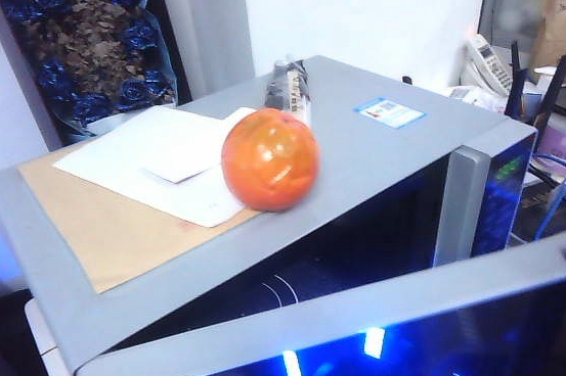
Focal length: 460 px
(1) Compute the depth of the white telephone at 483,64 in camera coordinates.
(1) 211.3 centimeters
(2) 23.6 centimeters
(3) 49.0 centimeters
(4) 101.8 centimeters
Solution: 4
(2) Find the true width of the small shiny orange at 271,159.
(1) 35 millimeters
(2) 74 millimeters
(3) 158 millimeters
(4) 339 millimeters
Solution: 2
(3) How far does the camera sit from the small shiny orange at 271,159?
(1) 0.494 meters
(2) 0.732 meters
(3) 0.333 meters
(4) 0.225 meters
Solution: 3
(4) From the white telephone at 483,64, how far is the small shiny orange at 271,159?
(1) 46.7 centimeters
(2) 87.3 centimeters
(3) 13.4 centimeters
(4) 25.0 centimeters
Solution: 2
